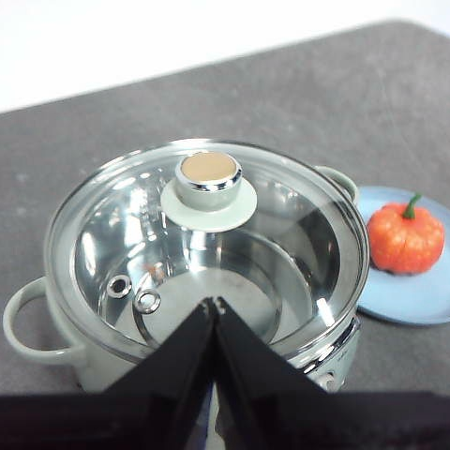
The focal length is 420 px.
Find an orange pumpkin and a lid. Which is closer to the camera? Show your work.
Orange pumpkin: at (405, 233), depth ~ 43.6 cm
Lid: at (180, 222), depth ~ 29.1 cm
Depths: 29.1 < 43.6
Closer to the camera: lid
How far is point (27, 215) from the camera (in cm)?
54.2
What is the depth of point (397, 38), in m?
0.962
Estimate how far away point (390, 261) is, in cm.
44.6
